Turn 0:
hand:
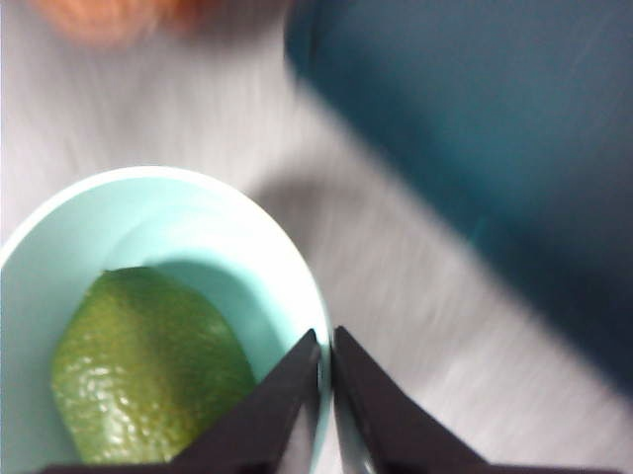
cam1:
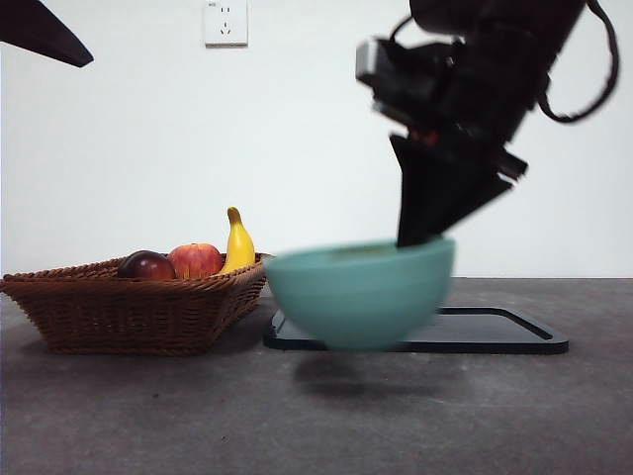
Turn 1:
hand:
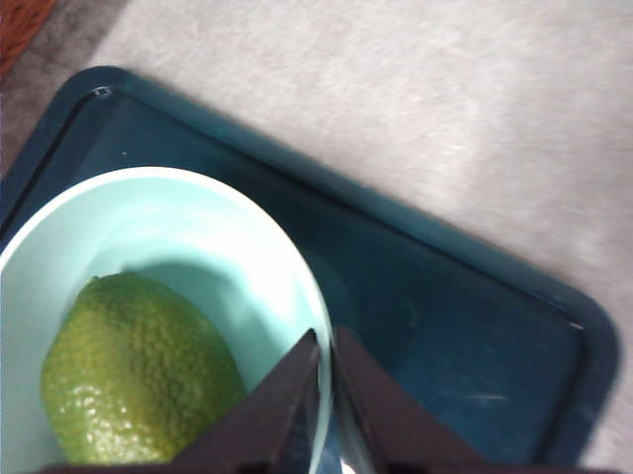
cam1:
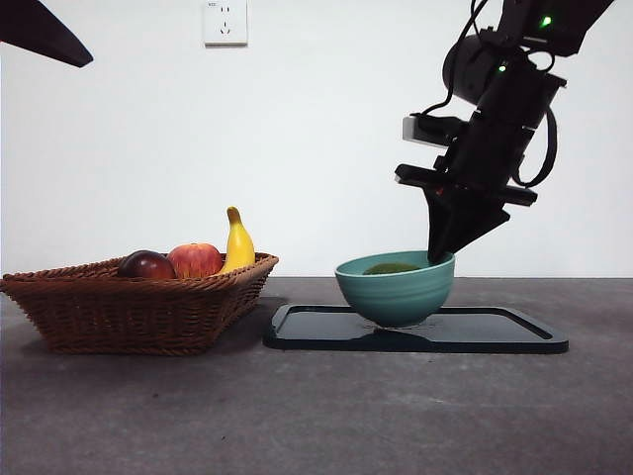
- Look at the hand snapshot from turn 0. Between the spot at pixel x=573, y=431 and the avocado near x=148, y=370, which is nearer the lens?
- the avocado near x=148, y=370
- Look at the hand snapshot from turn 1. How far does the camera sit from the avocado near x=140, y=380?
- 12.5 centimeters
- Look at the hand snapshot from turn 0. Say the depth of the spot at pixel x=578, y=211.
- 18.7 centimeters
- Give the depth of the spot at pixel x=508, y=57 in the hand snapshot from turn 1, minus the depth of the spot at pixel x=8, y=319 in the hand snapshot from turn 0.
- 6.3 centimeters
